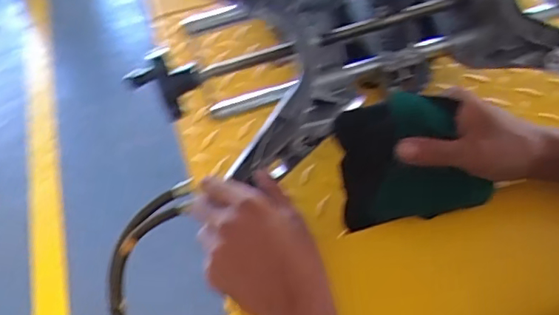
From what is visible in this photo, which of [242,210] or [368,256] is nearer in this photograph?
[242,210]

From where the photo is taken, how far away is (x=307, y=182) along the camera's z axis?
22.39 inches

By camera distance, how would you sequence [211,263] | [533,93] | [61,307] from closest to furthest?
1. [211,263]
2. [533,93]
3. [61,307]

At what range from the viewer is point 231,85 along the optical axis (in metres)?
0.666

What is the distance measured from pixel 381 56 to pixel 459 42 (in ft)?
0.335

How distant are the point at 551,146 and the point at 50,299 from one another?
6.443 feet

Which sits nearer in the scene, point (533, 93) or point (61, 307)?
point (533, 93)

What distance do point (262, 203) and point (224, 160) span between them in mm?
148

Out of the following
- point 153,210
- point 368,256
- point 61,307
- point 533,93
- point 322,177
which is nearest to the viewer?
point 368,256

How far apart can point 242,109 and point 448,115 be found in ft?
0.697

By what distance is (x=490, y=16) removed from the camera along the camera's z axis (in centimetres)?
63.6

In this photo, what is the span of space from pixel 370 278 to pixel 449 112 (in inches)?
6.35

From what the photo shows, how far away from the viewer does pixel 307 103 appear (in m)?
0.555

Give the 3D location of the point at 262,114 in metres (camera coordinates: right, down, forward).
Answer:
(-0.019, -0.047, 0.608)

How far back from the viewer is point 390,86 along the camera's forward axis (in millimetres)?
614

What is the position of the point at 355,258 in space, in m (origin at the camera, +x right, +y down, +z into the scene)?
(0.068, 0.091, 0.500)

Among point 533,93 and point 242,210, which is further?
point 533,93

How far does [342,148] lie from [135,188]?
1525mm

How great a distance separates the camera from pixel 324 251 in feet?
1.643

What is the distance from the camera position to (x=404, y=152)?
47.1 centimetres

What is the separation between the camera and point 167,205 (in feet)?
2.459

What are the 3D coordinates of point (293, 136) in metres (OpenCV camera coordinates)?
(0.014, -0.021, 0.543)

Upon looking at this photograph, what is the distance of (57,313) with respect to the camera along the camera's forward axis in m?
2.035
